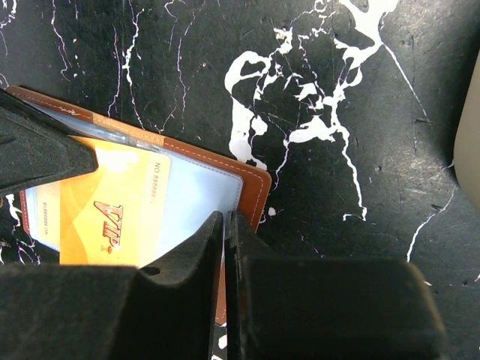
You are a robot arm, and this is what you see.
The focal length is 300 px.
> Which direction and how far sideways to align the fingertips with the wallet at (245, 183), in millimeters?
Probably 11 millimeters right.
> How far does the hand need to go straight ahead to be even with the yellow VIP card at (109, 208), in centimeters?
That'd be 1.3 centimeters.
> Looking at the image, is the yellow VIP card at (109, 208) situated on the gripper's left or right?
left
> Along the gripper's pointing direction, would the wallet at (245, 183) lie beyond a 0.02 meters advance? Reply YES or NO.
NO.
